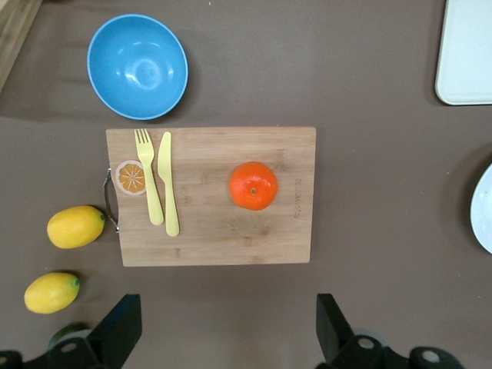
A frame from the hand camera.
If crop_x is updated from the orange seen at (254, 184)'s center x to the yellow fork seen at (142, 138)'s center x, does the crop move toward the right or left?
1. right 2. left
2.
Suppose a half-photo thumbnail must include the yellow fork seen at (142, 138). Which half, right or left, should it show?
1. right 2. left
2.
